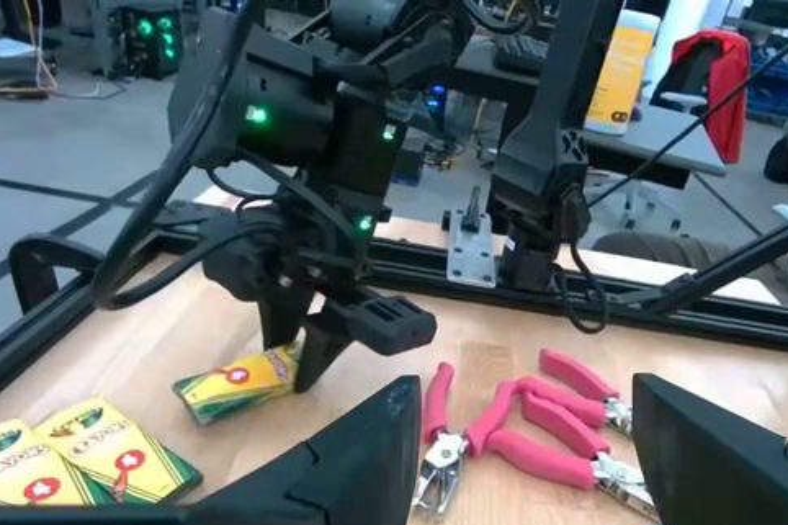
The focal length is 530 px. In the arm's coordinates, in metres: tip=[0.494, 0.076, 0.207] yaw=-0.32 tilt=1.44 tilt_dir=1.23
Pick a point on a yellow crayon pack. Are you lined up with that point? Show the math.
Yellow crayon pack: pixel (216, 393)
Spot straight below the gripper: below the picture
Error right in the picture: about -0.157 m
Error up in the picture: about 0.193 m
Picture right, in the arm's axes = (cos(yaw), sin(yaw)) = (cos(-0.32), sin(-0.32)) = (0.949, -0.315)
Picture up, in the arm's axes = (-sin(yaw), cos(yaw)) = (0.315, 0.949)
Move = error right * picture right + error up * picture up = -0.157 * (0.949, -0.315) + 0.193 * (0.315, 0.949) = (-0.088, 0.233) m
Goal = tip + move = (0.494, 0.076) + (-0.088, 0.233) = (0.406, 0.309) m
Distance to move = sqrt((-0.088)^2 + 0.233^2) = 0.249 m
Lined up (within 0.02 m)? 0.249 >= 0.02, so no
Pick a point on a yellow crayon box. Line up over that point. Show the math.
Yellow crayon box: pixel (133, 466)
Spot straight below the gripper: below the picture
Error right in the picture: about -0.177 m
Error up in the picture: about 0.129 m
Picture right, in the arm's axes = (cos(yaw), sin(yaw)) = (cos(-0.32), sin(-0.32)) = (0.949, -0.315)
Picture up, in the arm's axes = (-sin(yaw), cos(yaw)) = (0.315, 0.949)
Move = error right * picture right + error up * picture up = -0.177 * (0.949, -0.315) + 0.129 * (0.315, 0.949) = (-0.127, 0.178) m
Goal = tip + move = (0.494, 0.076) + (-0.127, 0.178) = (0.367, 0.254) m
Distance to move = sqrt((-0.127)^2 + 0.178^2) = 0.219 m
Lined up before the move (within 0.02 m)? 0.219 >= 0.02, so no
